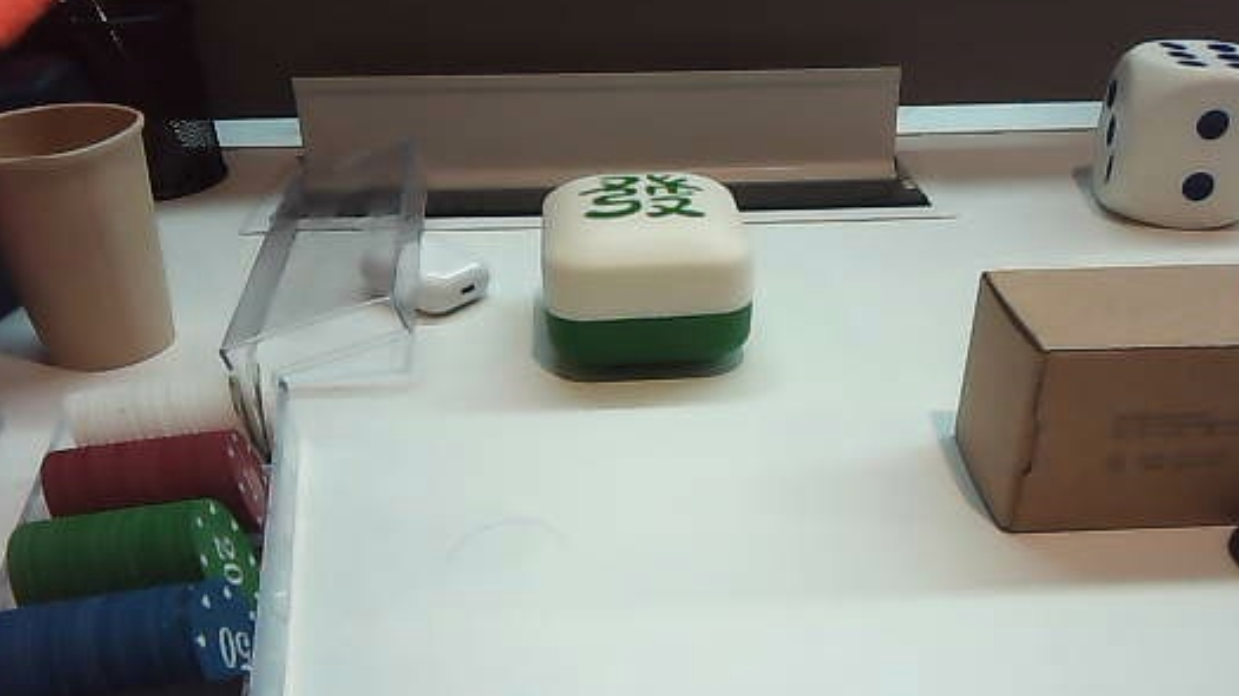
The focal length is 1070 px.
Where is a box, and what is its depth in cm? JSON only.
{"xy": [1133, 395], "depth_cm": 33.0}
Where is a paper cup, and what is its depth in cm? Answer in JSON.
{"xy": [57, 182], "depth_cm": 40.5}
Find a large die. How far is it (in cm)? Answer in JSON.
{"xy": [1197, 119], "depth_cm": 54.6}
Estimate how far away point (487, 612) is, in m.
0.326
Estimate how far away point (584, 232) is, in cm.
42.4
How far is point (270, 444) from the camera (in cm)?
36.6
